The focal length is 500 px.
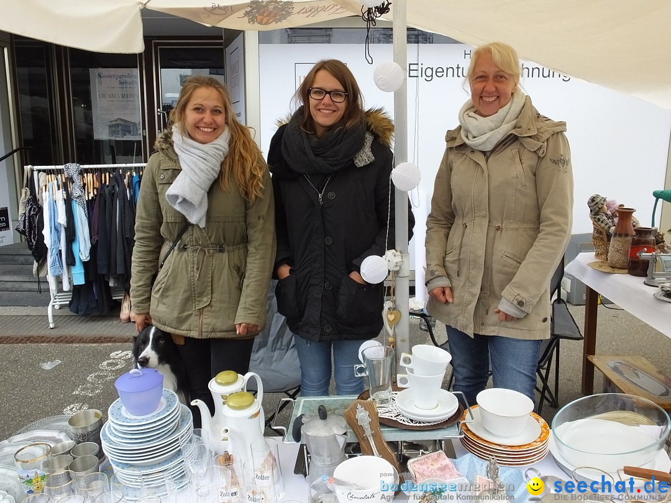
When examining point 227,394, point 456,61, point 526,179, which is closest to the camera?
point 227,394

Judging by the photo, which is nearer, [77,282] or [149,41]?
[77,282]

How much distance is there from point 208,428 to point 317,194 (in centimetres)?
92

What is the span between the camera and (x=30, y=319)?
504 cm

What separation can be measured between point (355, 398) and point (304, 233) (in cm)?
70

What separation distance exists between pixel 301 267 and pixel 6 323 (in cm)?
432

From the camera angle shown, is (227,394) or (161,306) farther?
(161,306)

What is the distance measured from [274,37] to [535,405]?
13.9 ft

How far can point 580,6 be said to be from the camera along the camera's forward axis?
2.10 meters

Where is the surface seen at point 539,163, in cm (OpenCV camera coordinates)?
(69, -30, 170)

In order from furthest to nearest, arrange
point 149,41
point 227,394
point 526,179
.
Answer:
1. point 149,41
2. point 526,179
3. point 227,394

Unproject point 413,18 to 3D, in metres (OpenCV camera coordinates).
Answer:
(0.40, -1.19, 2.55)

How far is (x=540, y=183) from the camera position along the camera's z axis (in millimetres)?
1697

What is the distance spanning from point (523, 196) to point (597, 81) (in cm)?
159

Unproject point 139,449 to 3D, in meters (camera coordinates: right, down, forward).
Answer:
(-0.50, 0.51, 1.28)

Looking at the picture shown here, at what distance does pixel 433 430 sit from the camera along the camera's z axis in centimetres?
129

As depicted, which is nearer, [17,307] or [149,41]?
[17,307]

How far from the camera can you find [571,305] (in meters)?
5.53

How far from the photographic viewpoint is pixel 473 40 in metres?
2.65

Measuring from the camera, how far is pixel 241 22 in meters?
2.40

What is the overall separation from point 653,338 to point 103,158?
7241 mm

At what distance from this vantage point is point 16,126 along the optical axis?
6.79 metres

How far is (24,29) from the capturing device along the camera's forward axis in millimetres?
1584
